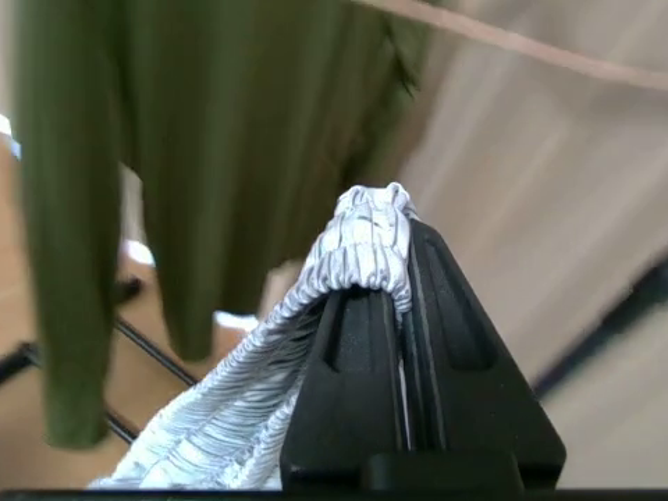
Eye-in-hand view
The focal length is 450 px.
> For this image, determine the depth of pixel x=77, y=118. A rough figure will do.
41 cm
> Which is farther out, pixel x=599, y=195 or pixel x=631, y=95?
pixel x=599, y=195
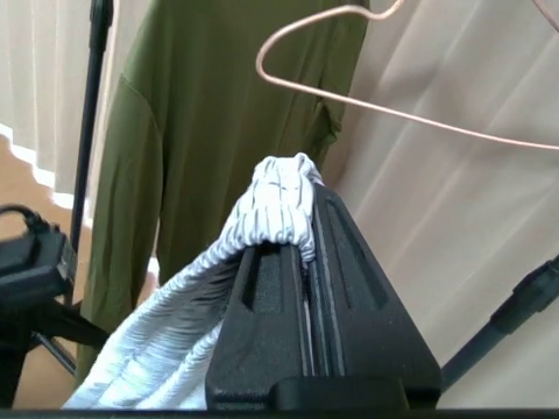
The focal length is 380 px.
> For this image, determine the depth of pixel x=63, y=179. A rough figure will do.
114 cm
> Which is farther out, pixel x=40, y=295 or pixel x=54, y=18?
pixel x=54, y=18
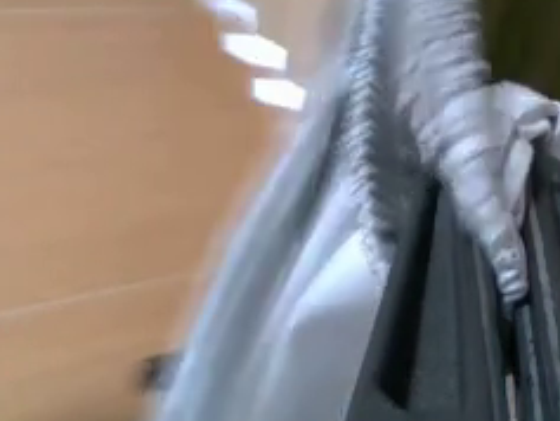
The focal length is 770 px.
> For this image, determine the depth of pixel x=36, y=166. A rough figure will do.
137 cm
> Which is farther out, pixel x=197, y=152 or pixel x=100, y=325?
pixel x=197, y=152
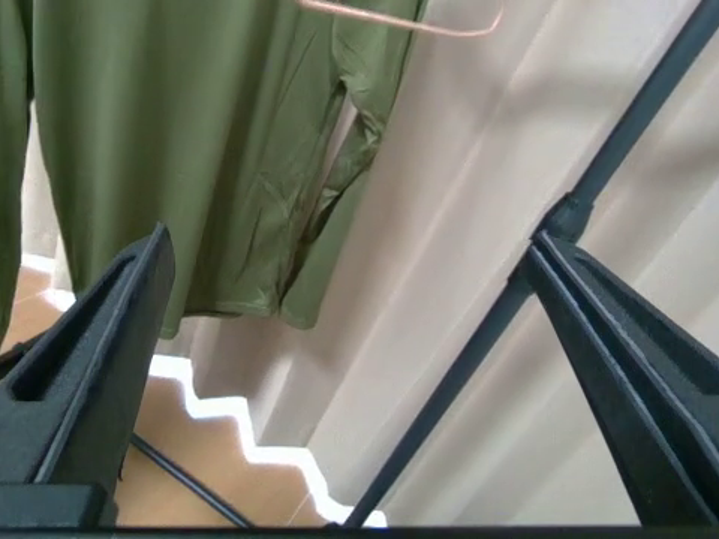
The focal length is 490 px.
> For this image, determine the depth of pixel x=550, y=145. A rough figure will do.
60 cm
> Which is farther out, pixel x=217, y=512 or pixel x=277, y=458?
pixel x=277, y=458
